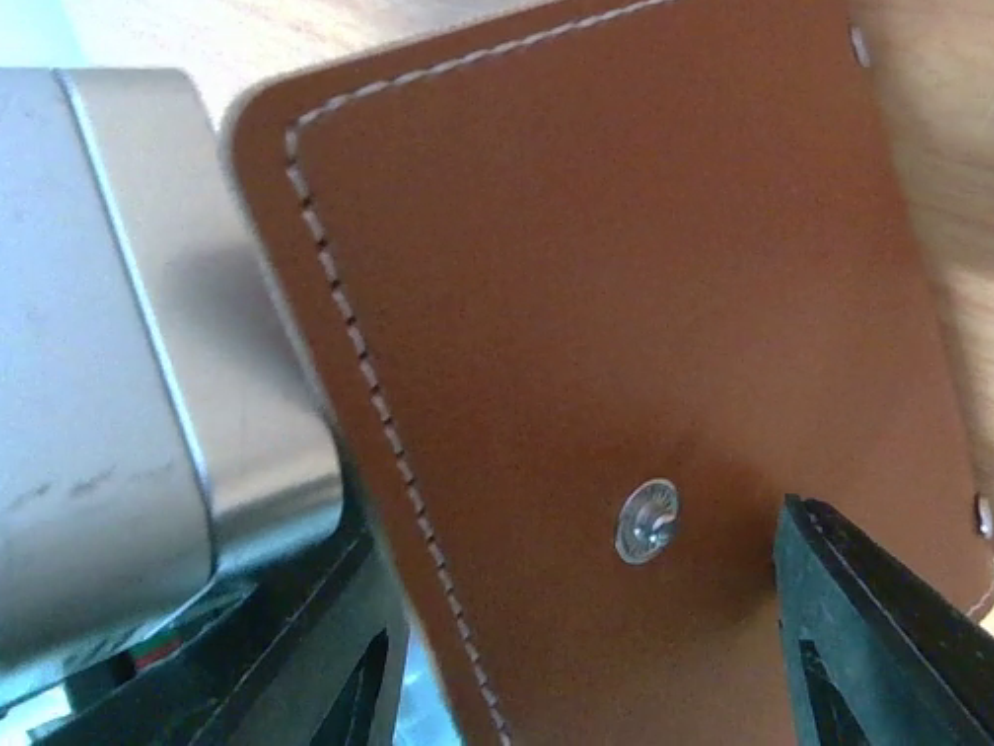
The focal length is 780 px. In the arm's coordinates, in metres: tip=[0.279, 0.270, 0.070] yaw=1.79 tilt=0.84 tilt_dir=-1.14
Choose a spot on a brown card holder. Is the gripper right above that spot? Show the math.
Brown card holder: pixel (586, 237)
Going straight down, the gripper lands at: (860, 332)
Gap right in the picture ≈ -0.007 m
Gap up in the picture ≈ 0.039 m
Picture right, in the arm's axes = (cos(yaw), sin(yaw)) = (cos(1.79), sin(1.79)) = (-0.217, 0.976)
Picture up, in the arm's axes = (-sin(yaw), cos(yaw)) = (-0.976, -0.217)
Move = gap right × picture right + gap up × picture up = -0.007 × (-0.217, 0.976) + 0.039 × (-0.976, -0.217) = (-0.037, -0.015) m
New position = tip + move = (0.279, 0.270) + (-0.037, -0.015) = (0.242, 0.255) m
Length of the move = √((-0.037)² + (-0.015)²) = 0.040 m
Lined up (within 0.02 m)? 0.040 ≥ 0.02, so no
